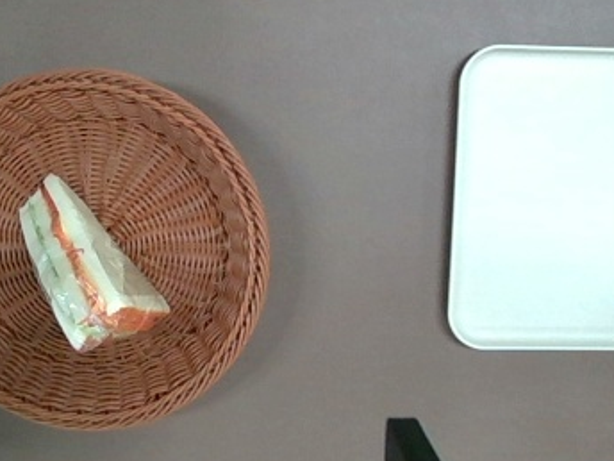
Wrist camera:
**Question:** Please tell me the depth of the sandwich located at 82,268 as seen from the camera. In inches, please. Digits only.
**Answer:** 19.7

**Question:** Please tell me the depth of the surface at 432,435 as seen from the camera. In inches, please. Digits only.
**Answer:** 25.5

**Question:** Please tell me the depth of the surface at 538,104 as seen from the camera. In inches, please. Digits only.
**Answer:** 23.7

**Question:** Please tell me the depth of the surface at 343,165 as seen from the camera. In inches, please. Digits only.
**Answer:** 23.7

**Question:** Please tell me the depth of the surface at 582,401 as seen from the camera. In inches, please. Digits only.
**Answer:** 25.6

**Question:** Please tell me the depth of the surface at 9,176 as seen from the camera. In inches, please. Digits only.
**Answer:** 22.5

